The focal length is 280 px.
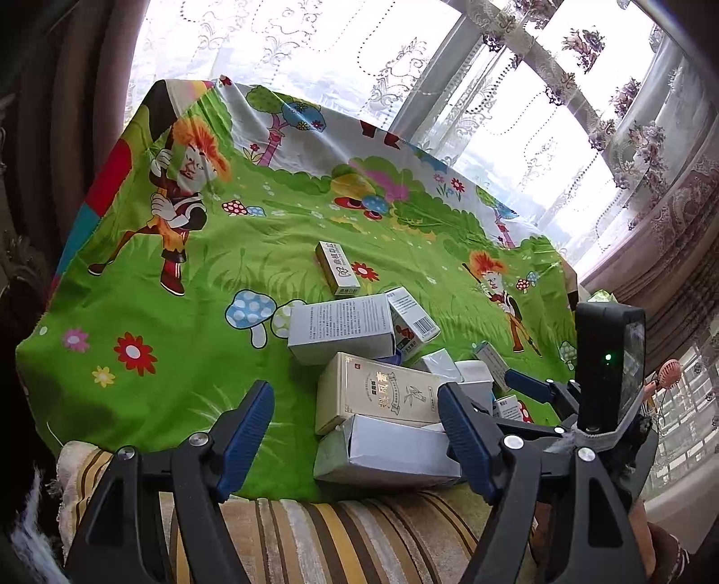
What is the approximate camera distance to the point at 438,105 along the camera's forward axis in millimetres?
492

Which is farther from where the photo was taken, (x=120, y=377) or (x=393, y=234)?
(x=393, y=234)

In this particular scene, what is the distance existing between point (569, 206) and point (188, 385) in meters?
1.04

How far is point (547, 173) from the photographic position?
0.60 m

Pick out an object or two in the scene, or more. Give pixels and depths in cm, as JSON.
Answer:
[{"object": "cream box", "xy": [378, 395], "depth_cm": 19.1}, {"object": "grey box", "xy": [391, 454], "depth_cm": 15.1}]

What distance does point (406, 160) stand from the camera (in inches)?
21.31

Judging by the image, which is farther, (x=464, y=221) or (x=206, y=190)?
(x=464, y=221)

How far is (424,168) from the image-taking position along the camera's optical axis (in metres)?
0.56

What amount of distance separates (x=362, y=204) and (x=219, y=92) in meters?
0.34

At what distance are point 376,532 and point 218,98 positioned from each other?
55.9 centimetres

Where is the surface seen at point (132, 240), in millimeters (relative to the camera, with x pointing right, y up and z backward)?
(-209, 67, -193)

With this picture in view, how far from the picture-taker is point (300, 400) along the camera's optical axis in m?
0.21

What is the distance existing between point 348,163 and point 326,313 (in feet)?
1.24

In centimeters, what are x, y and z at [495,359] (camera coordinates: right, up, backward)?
(18.0, -6.2, -31.8)

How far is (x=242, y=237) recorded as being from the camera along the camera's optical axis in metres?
0.30

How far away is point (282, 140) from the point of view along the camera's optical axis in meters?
0.42

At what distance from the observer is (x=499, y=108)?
47.4 centimetres

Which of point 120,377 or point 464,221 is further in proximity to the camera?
point 464,221
